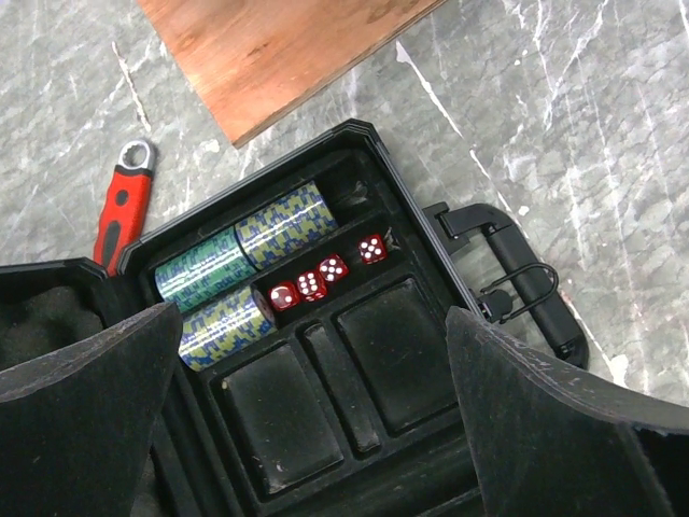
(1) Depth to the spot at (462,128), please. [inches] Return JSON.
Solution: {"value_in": 14.6}
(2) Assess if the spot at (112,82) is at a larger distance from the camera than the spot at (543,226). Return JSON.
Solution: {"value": true}
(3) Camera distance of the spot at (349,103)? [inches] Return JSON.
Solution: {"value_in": 15.3}
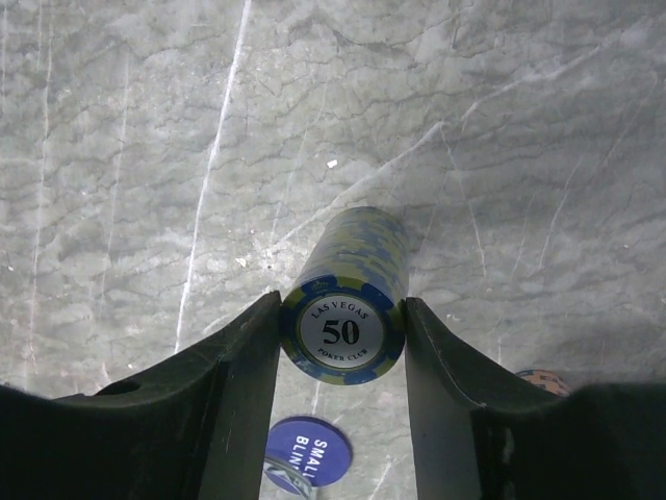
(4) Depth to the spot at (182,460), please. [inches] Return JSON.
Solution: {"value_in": 2.6}
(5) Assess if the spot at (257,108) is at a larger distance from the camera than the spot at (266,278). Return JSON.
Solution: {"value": false}
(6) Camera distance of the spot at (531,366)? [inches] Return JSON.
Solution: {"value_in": 8.2}
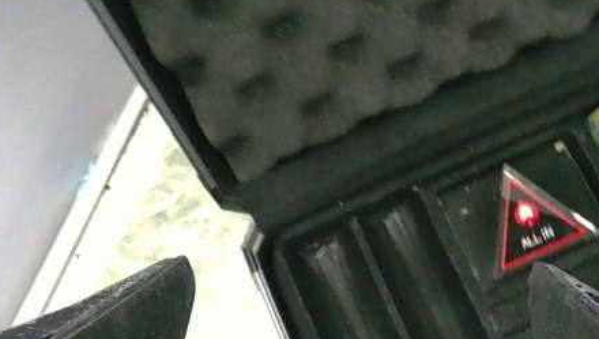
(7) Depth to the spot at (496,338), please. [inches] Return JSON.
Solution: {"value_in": 12.4}
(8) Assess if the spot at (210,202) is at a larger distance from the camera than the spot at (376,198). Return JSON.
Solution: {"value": true}
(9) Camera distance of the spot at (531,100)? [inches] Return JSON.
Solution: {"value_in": 12.6}
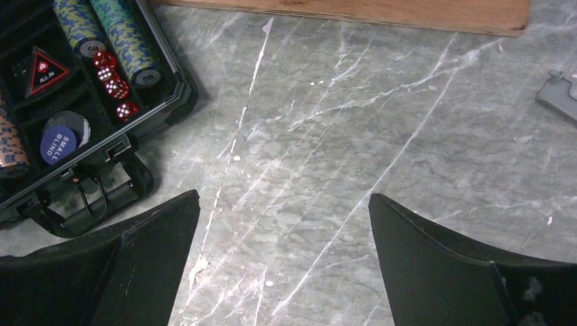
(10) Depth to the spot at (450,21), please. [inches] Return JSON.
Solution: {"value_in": 12.6}
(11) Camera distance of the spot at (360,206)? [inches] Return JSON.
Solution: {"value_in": 12.5}
